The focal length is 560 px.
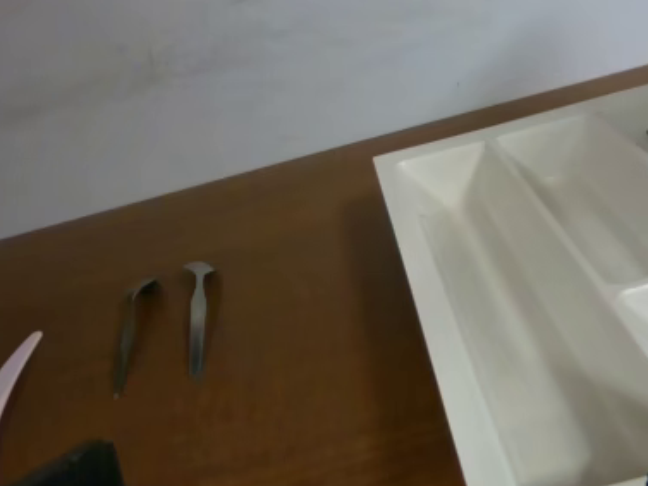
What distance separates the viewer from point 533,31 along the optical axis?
0.571 m

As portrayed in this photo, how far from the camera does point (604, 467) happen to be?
9.30 inches

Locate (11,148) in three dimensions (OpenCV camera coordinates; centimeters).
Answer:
(-32.2, -9.7, 62.4)

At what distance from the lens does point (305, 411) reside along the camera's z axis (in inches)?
12.66

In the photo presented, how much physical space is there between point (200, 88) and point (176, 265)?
19.7cm

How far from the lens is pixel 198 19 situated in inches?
22.05

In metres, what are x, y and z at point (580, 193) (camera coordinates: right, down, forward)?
(0.199, -0.039, 0.416)

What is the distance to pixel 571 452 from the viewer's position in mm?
248

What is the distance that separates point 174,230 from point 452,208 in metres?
0.276

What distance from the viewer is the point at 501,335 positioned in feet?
1.057

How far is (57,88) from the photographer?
0.593 metres

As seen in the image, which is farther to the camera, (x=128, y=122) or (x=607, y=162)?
(x=128, y=122)

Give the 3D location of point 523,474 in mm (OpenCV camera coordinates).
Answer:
(93, 109, 247)

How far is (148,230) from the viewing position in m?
0.581

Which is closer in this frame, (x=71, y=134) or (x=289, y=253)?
(x=289, y=253)

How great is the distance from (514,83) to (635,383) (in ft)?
1.449

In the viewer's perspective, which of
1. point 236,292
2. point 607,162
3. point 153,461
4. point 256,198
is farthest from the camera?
point 256,198

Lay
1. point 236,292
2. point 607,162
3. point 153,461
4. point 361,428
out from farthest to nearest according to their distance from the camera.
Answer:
point 236,292 > point 607,162 > point 153,461 > point 361,428

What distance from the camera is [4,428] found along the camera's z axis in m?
0.389

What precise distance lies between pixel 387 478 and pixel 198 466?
0.358 feet

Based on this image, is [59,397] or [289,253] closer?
[59,397]

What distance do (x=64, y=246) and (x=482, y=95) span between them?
468 millimetres

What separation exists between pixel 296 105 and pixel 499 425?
1.393ft
